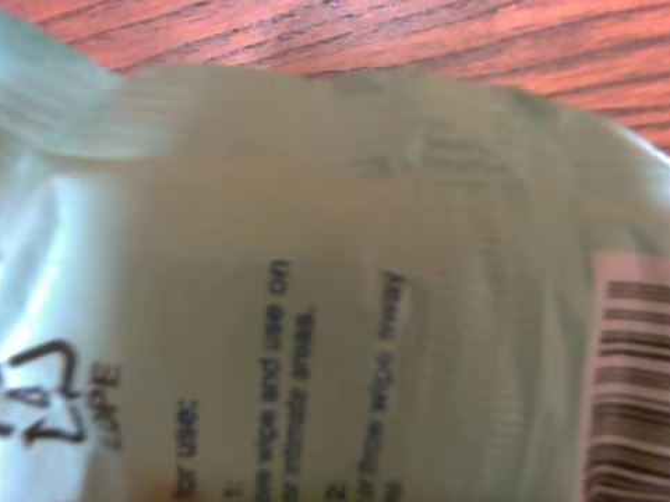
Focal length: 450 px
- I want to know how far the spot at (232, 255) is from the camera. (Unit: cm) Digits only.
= 7.1
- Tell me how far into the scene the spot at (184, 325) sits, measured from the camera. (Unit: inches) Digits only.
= 2.6
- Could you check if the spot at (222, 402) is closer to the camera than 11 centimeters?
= yes
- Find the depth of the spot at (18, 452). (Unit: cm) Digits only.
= 6.5
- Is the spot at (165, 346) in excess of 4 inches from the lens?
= no
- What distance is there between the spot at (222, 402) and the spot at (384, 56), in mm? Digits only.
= 99
